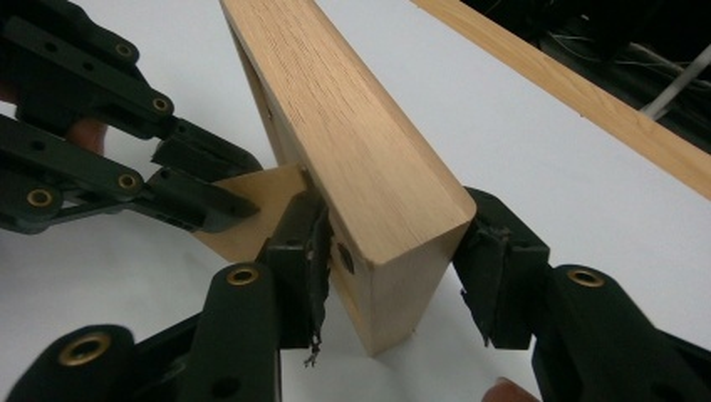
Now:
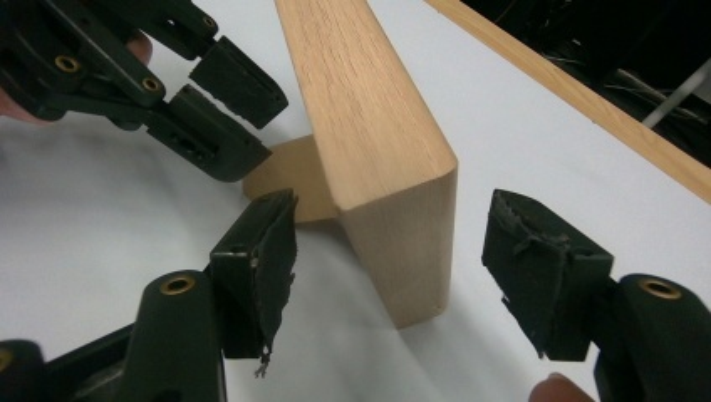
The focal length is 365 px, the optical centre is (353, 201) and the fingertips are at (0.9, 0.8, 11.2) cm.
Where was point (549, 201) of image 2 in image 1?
[511, 199]
